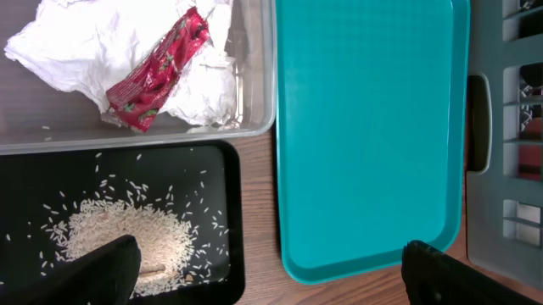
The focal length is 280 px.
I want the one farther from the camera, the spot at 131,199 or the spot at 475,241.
the spot at 475,241
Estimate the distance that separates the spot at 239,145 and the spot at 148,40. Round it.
6 inches
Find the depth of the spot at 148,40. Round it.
10 inches
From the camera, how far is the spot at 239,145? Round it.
13 inches
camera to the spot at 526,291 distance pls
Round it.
21 inches
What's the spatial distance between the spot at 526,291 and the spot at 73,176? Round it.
31 inches
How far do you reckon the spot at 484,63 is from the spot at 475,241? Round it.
11 inches
